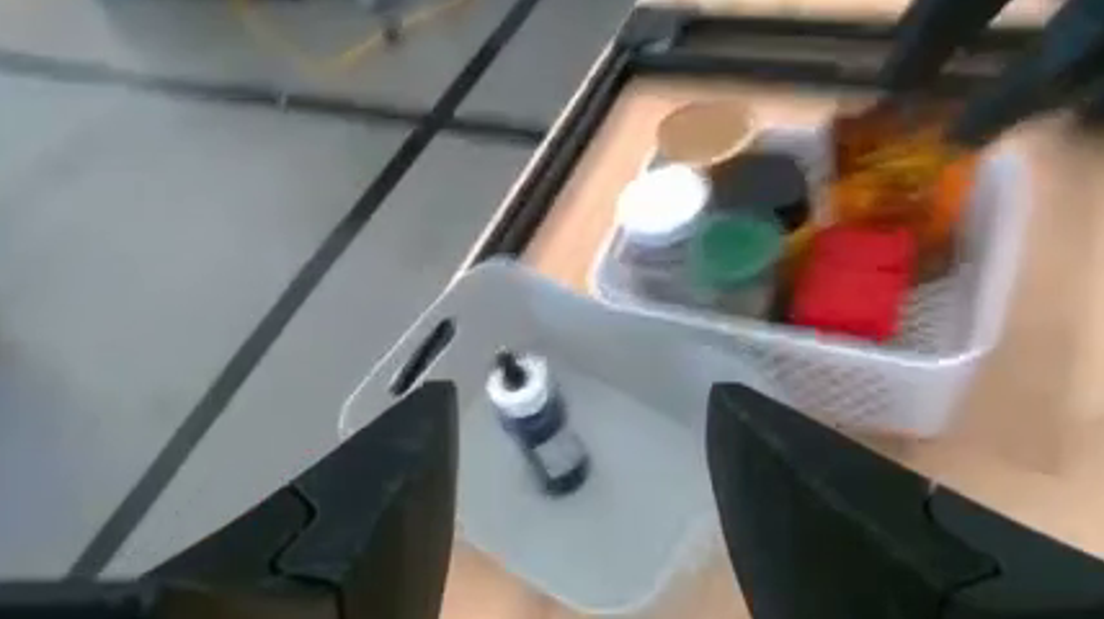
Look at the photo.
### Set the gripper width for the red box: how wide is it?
5.2 cm

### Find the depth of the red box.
40.2 cm

